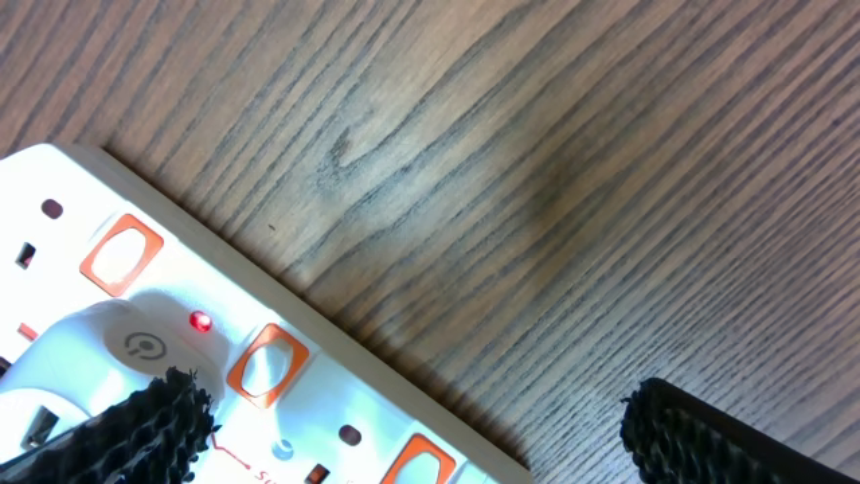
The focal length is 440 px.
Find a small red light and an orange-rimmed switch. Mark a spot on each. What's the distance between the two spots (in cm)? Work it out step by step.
Small red light: at (202, 321), depth ≈ 12.5 cm
Orange-rimmed switch: at (270, 363), depth ≈ 12.6 cm
Gap across the image ≈ 2.3 cm
Depth gap = 12.6 − 12.5 = 0.1 cm
Distance = √(gap across the image² + depth gap²) = √(2.3² + 0.1²) = 2.3 cm
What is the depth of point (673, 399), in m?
0.08
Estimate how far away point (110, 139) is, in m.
0.15
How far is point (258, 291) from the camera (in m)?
0.13
